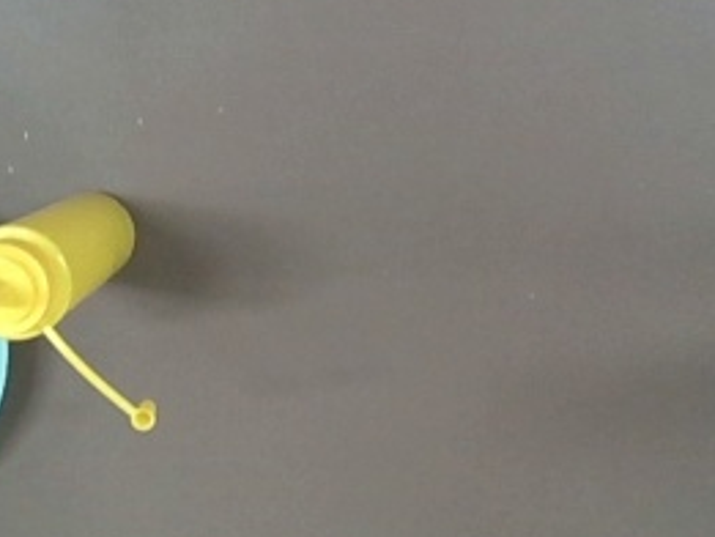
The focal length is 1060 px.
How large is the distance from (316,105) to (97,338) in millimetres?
175

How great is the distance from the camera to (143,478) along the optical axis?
60.1cm

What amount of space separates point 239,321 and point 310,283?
0.044 metres

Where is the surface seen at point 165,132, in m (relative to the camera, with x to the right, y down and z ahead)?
(-0.101, -0.072, 0.561)

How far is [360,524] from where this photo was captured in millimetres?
606

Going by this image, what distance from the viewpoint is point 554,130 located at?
562 millimetres

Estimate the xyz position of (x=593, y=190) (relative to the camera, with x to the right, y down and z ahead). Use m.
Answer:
(0.127, -0.042, 0.569)

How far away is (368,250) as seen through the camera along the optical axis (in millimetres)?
574

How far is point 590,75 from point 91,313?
0.975ft

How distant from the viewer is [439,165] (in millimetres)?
565

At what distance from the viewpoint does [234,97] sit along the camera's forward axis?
557mm

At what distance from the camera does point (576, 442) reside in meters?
0.597

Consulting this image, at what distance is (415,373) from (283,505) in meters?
0.106

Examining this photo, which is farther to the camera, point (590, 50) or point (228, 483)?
point (228, 483)

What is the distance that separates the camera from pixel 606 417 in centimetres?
59.5

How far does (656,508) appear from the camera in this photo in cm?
60.5

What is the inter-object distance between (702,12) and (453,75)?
0.446 feet

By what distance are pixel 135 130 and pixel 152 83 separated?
0.026 m

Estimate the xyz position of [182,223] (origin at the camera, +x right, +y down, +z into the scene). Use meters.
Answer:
(-0.094, -0.025, 0.570)
